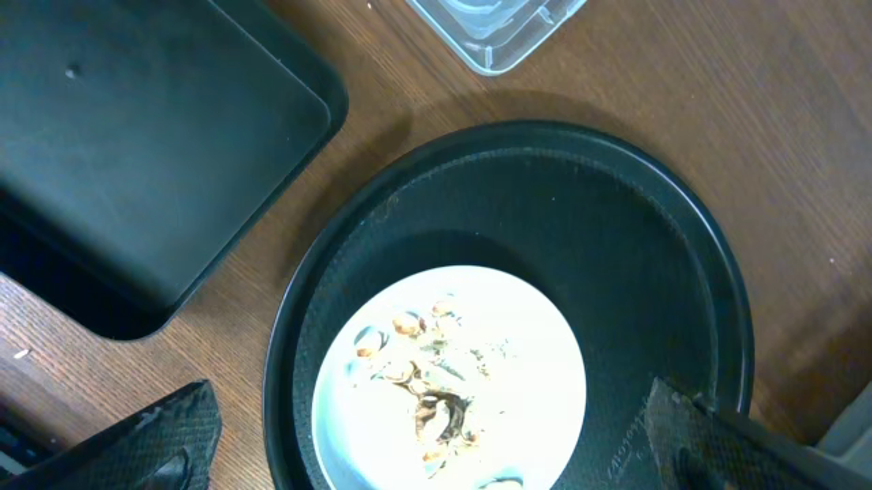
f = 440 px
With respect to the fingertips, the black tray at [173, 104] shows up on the left side of the frame.
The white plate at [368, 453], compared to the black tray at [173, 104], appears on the right side in the image.
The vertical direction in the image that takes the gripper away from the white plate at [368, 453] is up.
